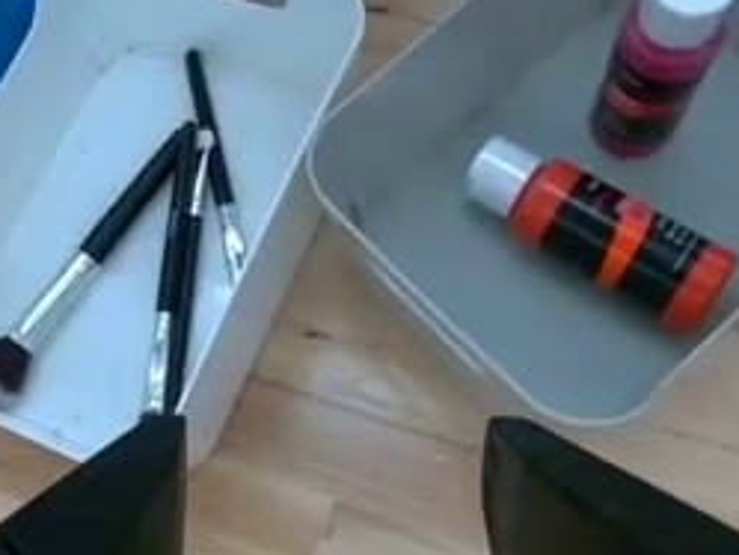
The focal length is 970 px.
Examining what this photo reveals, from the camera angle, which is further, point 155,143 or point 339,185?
point 155,143

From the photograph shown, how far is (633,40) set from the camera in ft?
1.118

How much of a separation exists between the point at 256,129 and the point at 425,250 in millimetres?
92

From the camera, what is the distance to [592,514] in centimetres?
8.2

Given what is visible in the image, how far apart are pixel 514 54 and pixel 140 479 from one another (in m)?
0.342

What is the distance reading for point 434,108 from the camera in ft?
1.251

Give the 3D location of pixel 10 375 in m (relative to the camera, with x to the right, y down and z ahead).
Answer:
(-0.144, 0.039, 0.371)

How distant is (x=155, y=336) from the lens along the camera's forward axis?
37.8cm

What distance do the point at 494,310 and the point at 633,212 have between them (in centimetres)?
6.3

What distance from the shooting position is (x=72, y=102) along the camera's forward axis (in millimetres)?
420

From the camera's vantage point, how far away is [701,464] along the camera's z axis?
0.365 meters

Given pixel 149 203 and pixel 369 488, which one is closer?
pixel 369 488

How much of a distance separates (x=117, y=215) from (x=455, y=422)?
161mm

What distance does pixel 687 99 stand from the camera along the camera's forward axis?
363 millimetres

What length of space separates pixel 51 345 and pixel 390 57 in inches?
7.63

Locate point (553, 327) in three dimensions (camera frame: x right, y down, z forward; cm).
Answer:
(6.9, 2.0, 38.2)

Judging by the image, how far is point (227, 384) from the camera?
35.2cm

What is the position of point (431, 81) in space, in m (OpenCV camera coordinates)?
(0.022, -0.073, 0.364)

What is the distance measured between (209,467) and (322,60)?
17.1 centimetres

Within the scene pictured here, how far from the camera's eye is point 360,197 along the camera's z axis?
38.6 centimetres
